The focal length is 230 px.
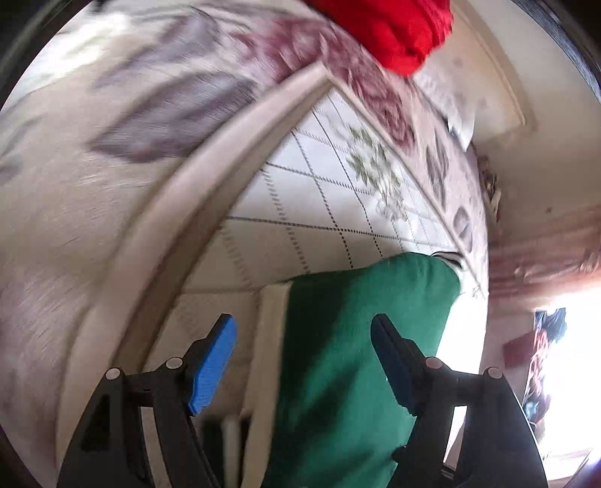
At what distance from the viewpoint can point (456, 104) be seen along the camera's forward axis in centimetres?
74.0

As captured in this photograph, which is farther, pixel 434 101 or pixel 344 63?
pixel 434 101

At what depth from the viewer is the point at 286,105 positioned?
0.714 feet

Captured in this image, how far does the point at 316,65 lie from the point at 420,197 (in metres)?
0.302

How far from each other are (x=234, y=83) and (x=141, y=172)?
136mm

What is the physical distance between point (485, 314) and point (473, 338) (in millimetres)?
187

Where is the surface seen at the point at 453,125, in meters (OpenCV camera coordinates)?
(0.637, -0.558, 0.708)

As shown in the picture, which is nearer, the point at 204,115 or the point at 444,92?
the point at 204,115

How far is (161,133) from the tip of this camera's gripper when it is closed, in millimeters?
178

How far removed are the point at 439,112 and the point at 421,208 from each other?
650 millimetres

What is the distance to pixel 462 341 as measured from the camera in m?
0.464

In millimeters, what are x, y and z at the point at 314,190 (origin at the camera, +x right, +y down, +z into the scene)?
(10, -68, 235)

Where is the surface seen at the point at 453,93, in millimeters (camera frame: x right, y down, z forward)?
(731, -796, 729)

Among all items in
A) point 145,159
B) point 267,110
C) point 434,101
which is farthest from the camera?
point 434,101

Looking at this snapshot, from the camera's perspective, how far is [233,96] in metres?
0.179

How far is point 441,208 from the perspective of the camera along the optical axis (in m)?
0.451

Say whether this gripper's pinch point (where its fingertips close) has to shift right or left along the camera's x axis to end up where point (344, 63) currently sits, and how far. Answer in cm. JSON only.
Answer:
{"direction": "right", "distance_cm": 7.4}

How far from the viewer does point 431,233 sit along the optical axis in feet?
1.327

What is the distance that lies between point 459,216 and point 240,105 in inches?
24.26

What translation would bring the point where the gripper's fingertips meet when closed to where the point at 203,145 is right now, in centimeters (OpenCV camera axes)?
(-8.4, -12.7, 3.1)

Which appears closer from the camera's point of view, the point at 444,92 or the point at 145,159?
the point at 145,159

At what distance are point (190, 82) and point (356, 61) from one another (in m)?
0.375

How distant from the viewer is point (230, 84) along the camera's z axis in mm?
178

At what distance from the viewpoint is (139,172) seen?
0.424 ft

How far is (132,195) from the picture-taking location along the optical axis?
12.7 cm

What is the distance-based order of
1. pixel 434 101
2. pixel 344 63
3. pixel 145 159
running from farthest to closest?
pixel 434 101
pixel 344 63
pixel 145 159
